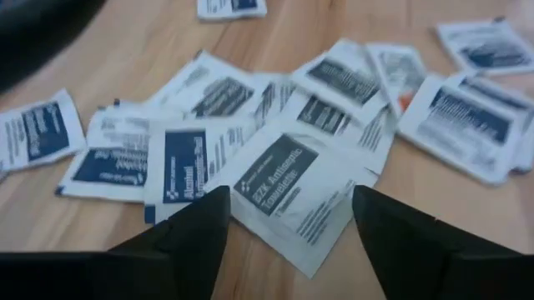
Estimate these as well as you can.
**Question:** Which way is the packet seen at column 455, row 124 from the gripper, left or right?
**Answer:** Right, judging by the image.

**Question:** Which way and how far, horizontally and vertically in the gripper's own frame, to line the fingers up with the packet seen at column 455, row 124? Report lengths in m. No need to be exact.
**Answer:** Move 0.08m to the right and 0.02m up.

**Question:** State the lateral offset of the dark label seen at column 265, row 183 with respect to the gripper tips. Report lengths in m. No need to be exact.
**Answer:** I'd say 0.01m to the left.

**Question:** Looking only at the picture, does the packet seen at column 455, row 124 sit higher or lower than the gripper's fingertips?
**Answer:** In the picture, the packet seen at column 455, row 124 appears higher than the gripper's fingertips.

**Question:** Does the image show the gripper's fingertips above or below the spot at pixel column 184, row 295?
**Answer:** In the image, the gripper's fingertips are above the spot at pixel column 184, row 295.

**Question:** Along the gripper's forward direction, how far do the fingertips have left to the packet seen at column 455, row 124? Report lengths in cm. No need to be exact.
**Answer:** Approximately 3cm.

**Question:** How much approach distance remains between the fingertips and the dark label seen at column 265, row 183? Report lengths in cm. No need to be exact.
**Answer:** The dark label seen at column 265, row 183: 1cm.

